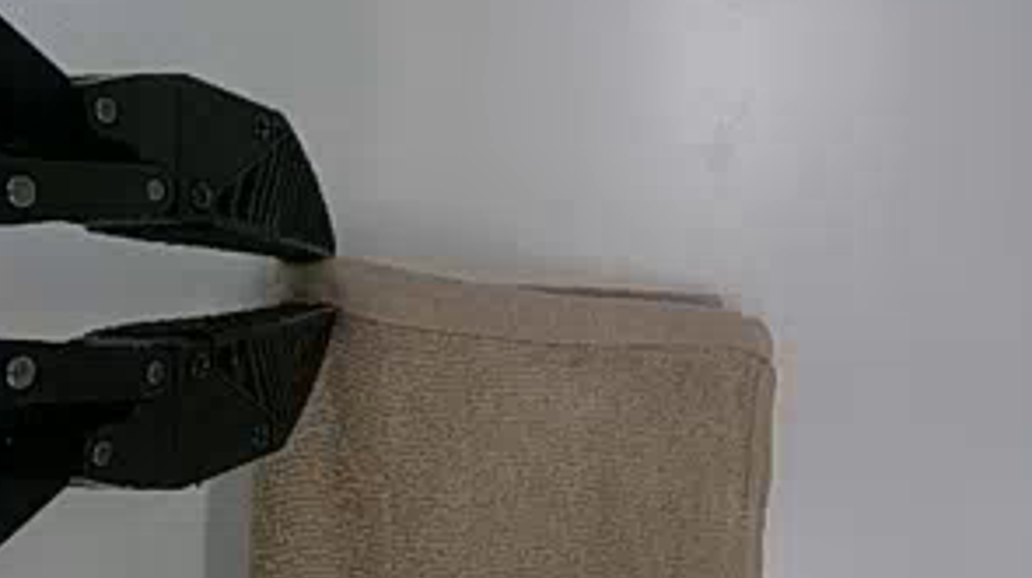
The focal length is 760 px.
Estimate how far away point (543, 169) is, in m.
0.25
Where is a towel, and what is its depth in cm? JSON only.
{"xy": [529, 509], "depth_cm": 23.5}
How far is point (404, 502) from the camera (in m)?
0.22
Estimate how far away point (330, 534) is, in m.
0.21
